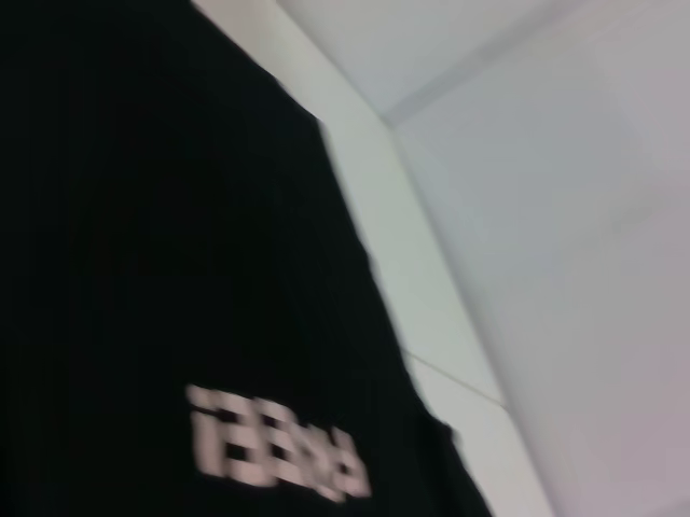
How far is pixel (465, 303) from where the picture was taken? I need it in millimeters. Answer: Looks like 1041 mm.
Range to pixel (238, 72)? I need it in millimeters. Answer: Around 687 mm.
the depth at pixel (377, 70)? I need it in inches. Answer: About 44.8 in from the camera.
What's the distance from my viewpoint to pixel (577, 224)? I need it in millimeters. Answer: 970 mm from the camera.
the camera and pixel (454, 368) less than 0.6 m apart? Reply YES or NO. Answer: NO
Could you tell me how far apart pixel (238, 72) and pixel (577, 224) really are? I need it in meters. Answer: Around 0.554 m.
